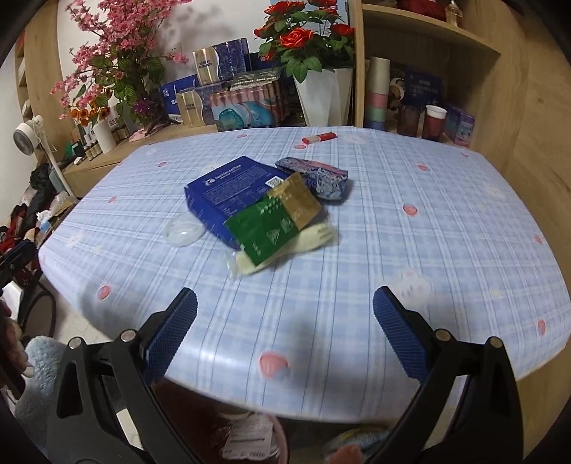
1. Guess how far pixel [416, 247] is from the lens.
9.6 in
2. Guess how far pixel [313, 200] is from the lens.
10.4 in
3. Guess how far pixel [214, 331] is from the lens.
7.6 in
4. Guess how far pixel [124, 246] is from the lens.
11.4 in
